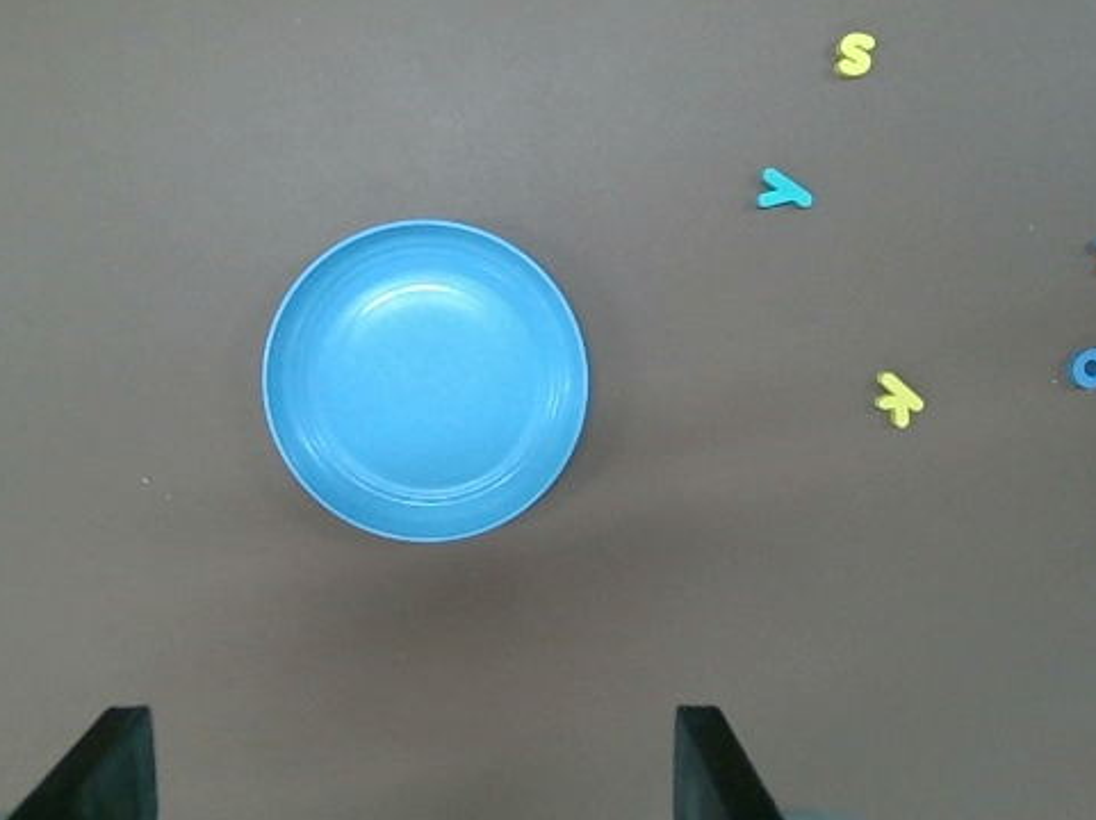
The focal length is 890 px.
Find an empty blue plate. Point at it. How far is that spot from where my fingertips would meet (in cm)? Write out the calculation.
Where the fingertips would meet: at (416, 726), depth ≈ 16.4 cm
Empty blue plate: at (424, 379), depth ≈ 55.2 cm
Ahead = object depth - fingertip depth = 55.2 - 16.4 = 38.8 cm
Right of the fingertips ≈ -1.9 cm
Down from the fingertips ≈ -7.1 cm
Total distance = sqrt(ahead^2 + right^2 + down^2) = sqrt(38.8^2 + (-1.9)^2 + (-7.1)^2) = 39.5 cm
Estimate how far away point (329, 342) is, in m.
0.55
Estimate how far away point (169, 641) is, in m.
0.59
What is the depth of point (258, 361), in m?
0.56
